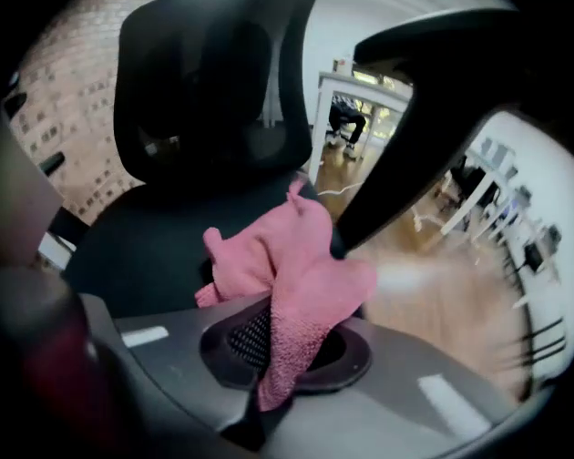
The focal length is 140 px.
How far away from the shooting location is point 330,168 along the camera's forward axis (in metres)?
1.29

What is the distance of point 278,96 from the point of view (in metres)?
0.18

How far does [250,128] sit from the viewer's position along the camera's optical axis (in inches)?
8.73

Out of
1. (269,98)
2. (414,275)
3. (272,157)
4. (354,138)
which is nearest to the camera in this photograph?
(269,98)

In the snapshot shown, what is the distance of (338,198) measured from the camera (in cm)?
101.7

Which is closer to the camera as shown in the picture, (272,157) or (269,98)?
(269,98)

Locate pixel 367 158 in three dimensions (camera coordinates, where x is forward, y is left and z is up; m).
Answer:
(1.551, -1.082, 0.945)

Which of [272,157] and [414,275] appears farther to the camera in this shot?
[414,275]

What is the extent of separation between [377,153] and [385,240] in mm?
1733

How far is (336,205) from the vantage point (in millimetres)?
964

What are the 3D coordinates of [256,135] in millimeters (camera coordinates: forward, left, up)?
(233, 61, 184)

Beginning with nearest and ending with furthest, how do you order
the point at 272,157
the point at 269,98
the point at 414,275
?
1. the point at 269,98
2. the point at 272,157
3. the point at 414,275

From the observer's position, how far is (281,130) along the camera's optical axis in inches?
9.09

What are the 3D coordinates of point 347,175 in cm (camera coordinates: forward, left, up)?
(123.8, -60.2, 53.8)

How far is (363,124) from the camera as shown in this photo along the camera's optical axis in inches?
50.12

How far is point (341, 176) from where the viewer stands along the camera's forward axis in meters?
1.22

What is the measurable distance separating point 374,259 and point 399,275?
19.9cm

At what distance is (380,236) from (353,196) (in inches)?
15.75

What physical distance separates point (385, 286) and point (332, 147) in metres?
1.76

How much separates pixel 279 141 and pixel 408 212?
1.33 meters

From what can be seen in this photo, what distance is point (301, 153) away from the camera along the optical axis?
0.932ft

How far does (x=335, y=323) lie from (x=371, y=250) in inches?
33.76
